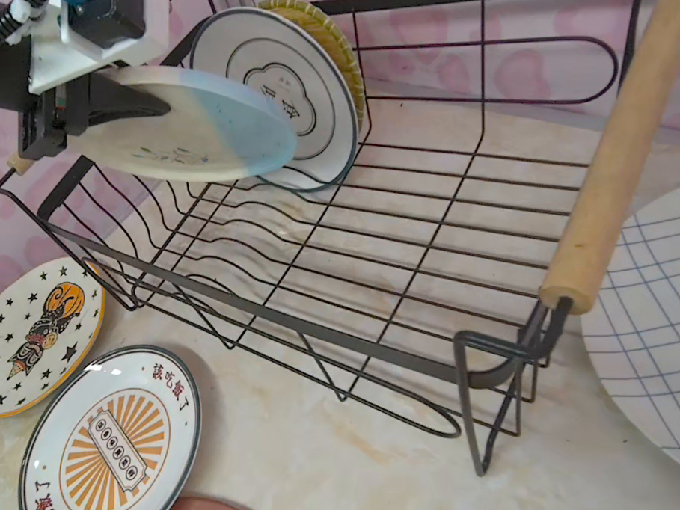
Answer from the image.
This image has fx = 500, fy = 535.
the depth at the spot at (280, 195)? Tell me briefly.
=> Roughly 60.1 cm.
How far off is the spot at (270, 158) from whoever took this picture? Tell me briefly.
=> Roughly 43.1 cm from the viewpoint.
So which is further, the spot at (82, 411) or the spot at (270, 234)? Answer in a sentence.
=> The spot at (270, 234) sits farther back.
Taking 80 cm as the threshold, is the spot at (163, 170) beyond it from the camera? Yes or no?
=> no
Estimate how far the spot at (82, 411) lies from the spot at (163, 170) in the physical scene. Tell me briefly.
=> About 24.6 cm.
